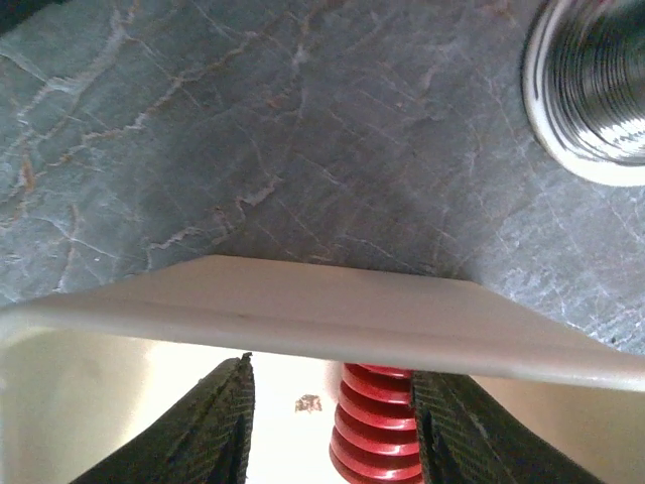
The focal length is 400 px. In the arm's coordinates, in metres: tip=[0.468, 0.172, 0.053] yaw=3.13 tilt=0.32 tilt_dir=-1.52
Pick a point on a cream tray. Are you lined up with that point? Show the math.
Cream tray: pixel (303, 314)
Where the gripper would land: (325, 330)
Error right in the image ≈ -0.001 m
Error up in the image ≈ 0.027 m
Image right, in the arm's axes = (cos(yaw), sin(yaw)) = (cos(3.13), sin(3.13)) = (-1.000, 0.012)
Image up, in the arm's axes = (-sin(yaw), cos(yaw)) = (-0.012, -1.000)
Move = error right × image right + error up × image up = -0.001 × (-1.000, 0.012) + 0.027 × (-0.012, -1.000) = (0.001, -0.027) m
Goal = tip + move = (0.468, 0.172) + (0.001, -0.027) = (0.469, 0.145) m
Length of the move = √(0.001² + (-0.027)²) = 0.027 m
Lined up (within 0.02 m)? 0.027 ≥ 0.02, so no
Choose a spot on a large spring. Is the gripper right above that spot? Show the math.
Large spring: pixel (378, 435)
Where the gripper would land: (325, 330)
Error right in the image ≈ 0.015 m
Error up in the image ≈ -0.021 m
Image right, in the arm's axes = (cos(yaw), sin(yaw)) = (cos(3.13), sin(3.13)) = (-1.000, 0.012)
Image up, in the arm's axes = (-sin(yaw), cos(yaw)) = (-0.012, -1.000)
Move = error right × image right + error up × image up = 0.015 × (-1.000, 0.012) + (-0.021) × (-0.012, -1.000) = (-0.015, 0.021) m
Goal = tip + move = (0.468, 0.172) + (-0.015, 0.021) = (0.453, 0.193) m
Length of the move = √((-0.015)² + 0.021²) = 0.026 m
Lined up (within 0.02 m)? 0.026 ≥ 0.02, so no
